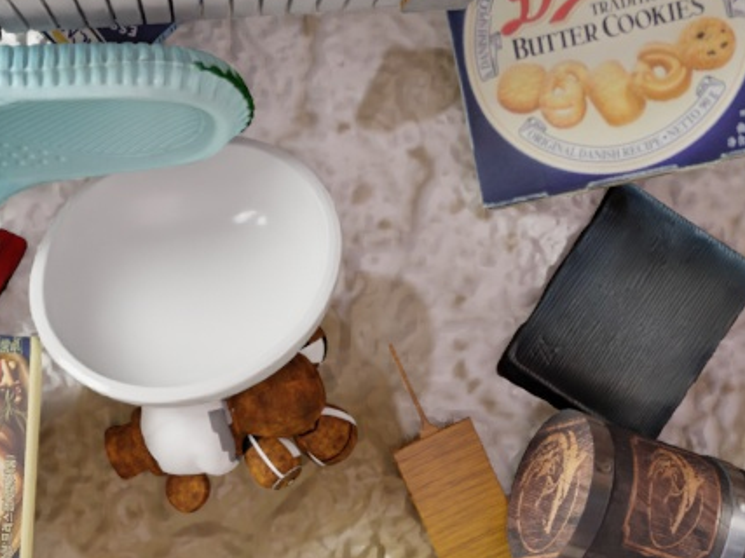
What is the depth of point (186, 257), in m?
0.73
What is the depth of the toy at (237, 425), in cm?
77.9
